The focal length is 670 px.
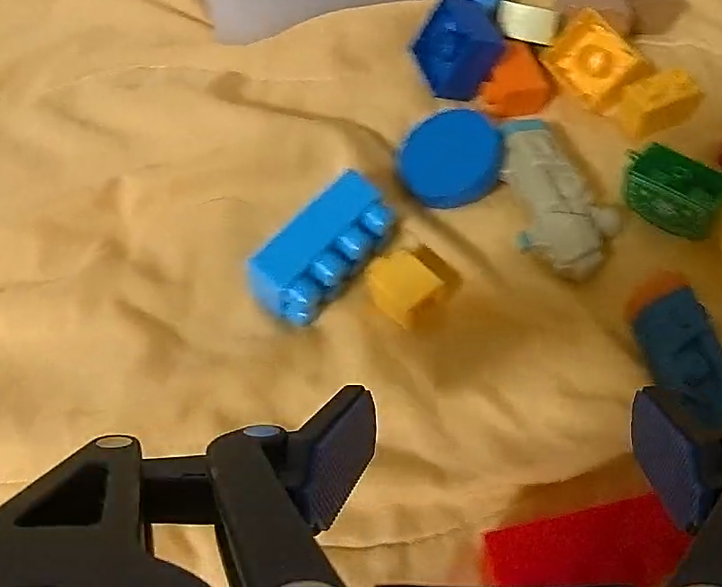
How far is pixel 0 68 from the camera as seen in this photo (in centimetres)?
27.5

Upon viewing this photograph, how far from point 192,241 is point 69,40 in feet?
0.464

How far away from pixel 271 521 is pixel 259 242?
0.152 m

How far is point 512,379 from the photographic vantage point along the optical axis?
0.194m

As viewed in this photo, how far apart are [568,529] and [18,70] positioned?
29.2 cm

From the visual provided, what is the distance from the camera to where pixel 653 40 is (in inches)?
10.57

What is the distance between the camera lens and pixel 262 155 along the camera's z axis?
23.0cm

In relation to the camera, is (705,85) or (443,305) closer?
(443,305)

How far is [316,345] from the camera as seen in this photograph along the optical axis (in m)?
0.203

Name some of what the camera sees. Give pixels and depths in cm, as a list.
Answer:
- yellow cloth (51, 149): 24.7 cm
- grey-green toy train (562, 203): 21.2 cm
- long blue brick (322, 248): 19.9 cm
- red brick (584, 541): 15.6 cm
- green brick (674, 189): 21.1 cm
- blue disc (448, 158): 22.8 cm

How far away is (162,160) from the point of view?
9.40 inches

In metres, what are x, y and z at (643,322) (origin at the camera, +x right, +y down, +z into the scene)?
(0.085, 0.010, 0.190)

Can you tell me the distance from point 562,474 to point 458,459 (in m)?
0.030

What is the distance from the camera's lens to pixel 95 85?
0.264 meters

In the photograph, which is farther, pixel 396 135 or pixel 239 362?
pixel 396 135

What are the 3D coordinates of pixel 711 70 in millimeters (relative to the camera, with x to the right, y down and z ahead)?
(153, -99, 256)

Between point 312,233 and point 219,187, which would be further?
point 219,187

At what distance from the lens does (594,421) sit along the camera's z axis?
18.4 centimetres
